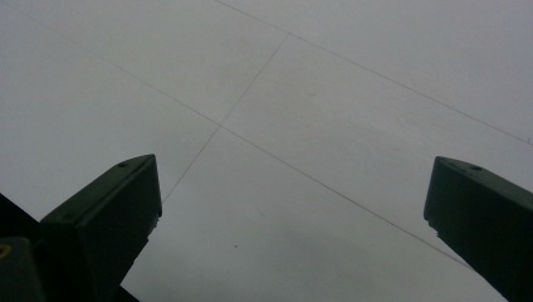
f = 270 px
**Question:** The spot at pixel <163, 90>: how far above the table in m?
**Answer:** It's 0.000 m up.

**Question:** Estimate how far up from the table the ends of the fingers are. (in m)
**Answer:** The tips are 0.059 m up.

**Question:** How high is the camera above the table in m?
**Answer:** It's 0.166 m up.

